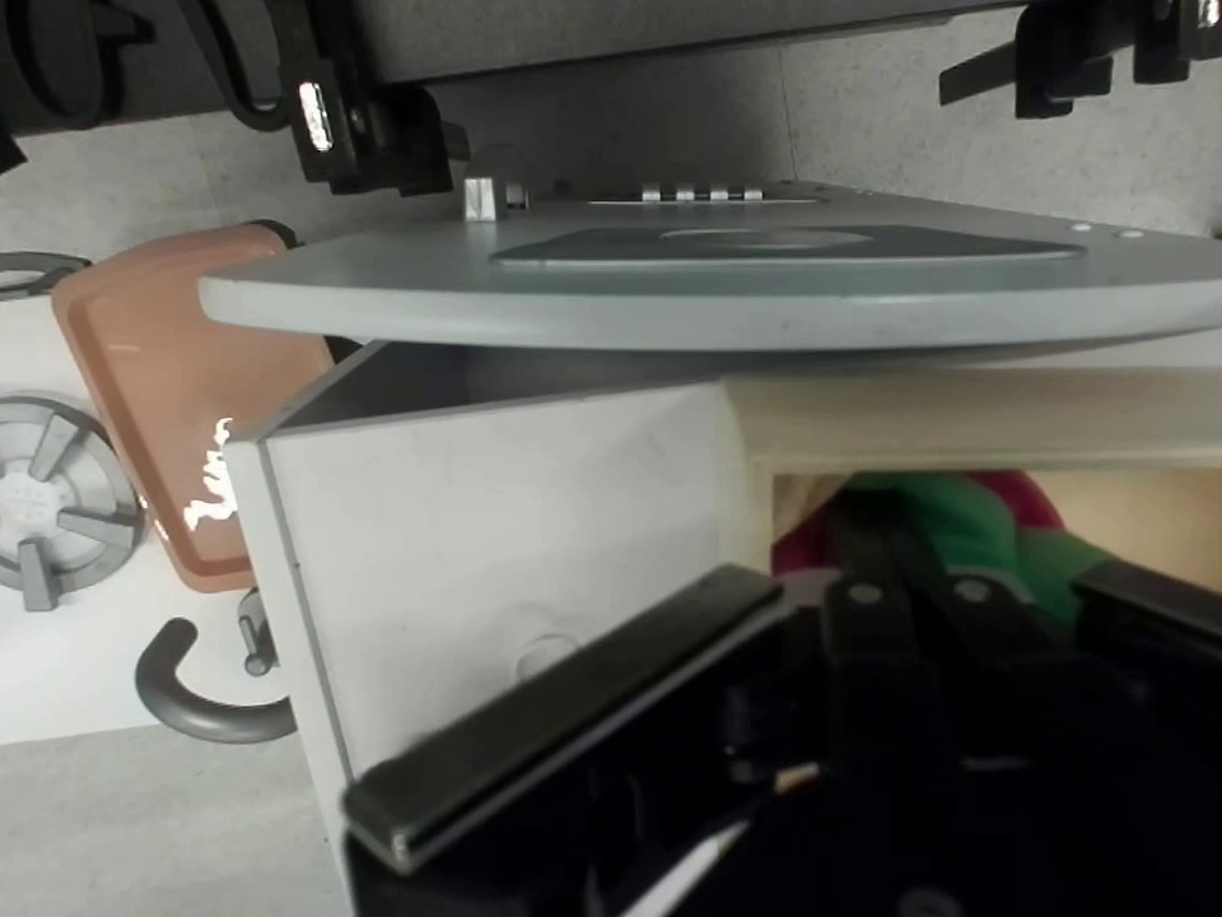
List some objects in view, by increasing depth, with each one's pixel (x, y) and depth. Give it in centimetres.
- green and red cloth: [996, 520]; 16.1 cm
- dark grey curved handle: [158, 687]; 48.7 cm
- brown plastic tray: [166, 380]; 58.7 cm

